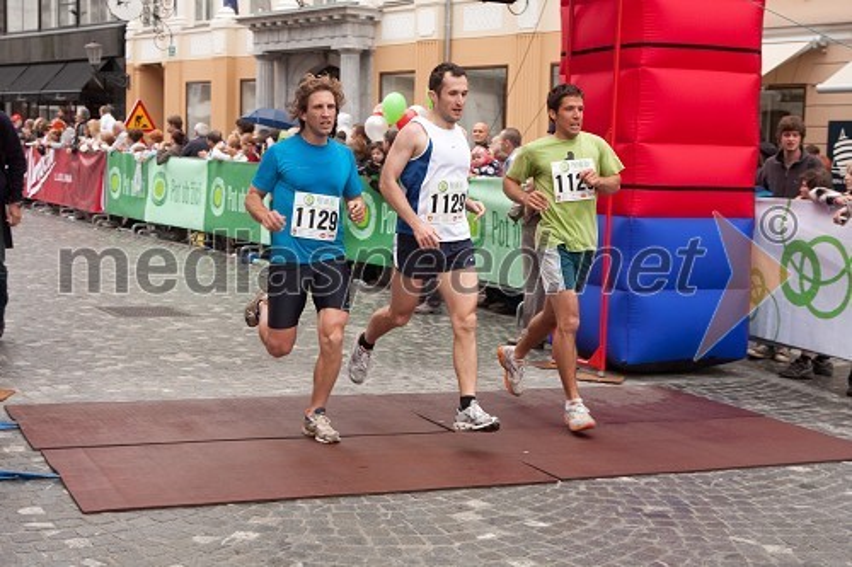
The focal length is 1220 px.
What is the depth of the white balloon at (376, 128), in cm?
1446.1
